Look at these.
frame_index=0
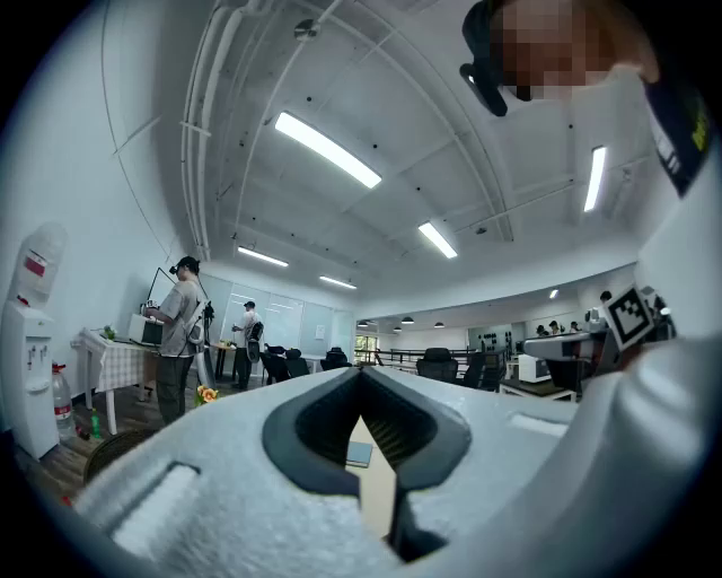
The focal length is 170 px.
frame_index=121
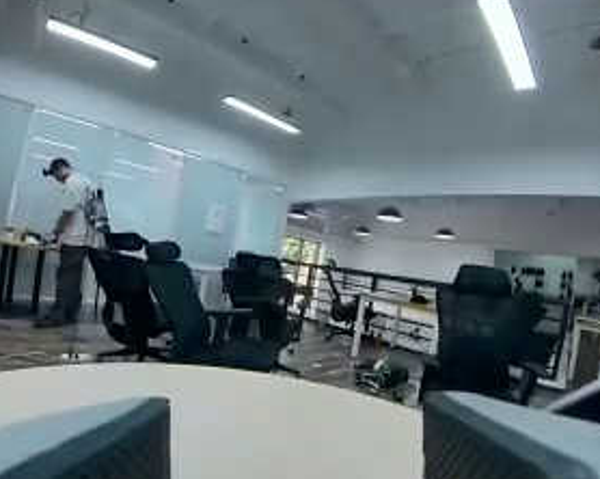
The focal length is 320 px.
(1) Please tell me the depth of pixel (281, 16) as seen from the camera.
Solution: 3.28 meters
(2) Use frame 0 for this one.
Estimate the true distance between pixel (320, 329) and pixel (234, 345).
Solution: 2.61 meters
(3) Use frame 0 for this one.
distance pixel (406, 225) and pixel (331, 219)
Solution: 1.65 meters
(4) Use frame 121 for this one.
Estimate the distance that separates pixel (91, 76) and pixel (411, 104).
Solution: 4.46 meters
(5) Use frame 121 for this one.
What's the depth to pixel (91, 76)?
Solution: 3.56 meters
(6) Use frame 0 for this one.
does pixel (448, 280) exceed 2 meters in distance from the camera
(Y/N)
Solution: Y
